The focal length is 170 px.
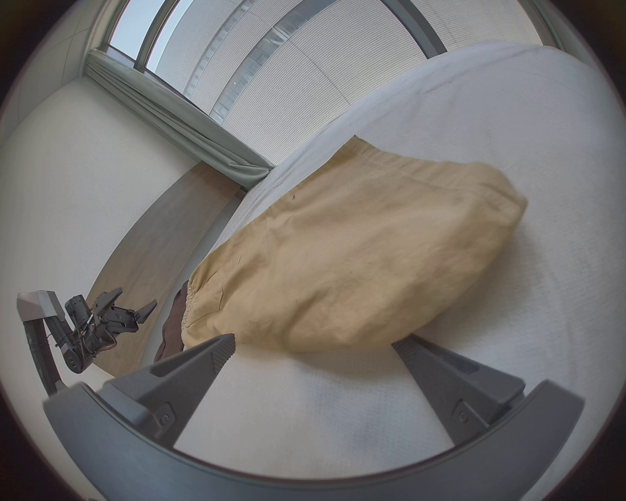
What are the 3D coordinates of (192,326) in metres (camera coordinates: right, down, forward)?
(-0.204, 0.128, 0.239)

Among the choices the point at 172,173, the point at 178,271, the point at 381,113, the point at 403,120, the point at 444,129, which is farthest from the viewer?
the point at 172,173

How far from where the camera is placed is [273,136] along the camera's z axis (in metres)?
1.043

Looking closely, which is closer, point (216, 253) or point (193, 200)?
point (216, 253)

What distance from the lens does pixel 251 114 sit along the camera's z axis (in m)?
0.931

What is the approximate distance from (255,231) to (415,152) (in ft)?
0.863

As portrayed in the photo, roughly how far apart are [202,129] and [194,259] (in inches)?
34.82

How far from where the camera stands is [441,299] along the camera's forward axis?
0.063 metres

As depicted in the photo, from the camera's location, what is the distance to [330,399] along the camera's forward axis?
0.077m

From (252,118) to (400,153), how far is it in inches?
49.06

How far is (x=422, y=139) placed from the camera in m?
0.145

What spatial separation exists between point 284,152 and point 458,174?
4.162ft

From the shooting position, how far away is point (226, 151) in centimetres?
101.5

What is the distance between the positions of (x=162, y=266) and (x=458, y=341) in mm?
1118

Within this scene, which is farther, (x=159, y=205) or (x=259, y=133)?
(x=259, y=133)

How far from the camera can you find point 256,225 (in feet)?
0.980

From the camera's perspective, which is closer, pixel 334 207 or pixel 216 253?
pixel 334 207

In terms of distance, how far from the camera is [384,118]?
0.258m

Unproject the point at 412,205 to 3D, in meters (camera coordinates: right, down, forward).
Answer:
(0.067, -0.031, 0.100)

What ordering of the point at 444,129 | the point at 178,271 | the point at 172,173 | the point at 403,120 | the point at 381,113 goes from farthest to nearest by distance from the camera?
the point at 172,173, the point at 178,271, the point at 381,113, the point at 403,120, the point at 444,129

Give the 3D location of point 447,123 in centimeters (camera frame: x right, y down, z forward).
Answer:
(15.0, -14.1, 12.7)

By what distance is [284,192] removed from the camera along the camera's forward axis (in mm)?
417

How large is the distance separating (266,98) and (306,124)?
32.4cm
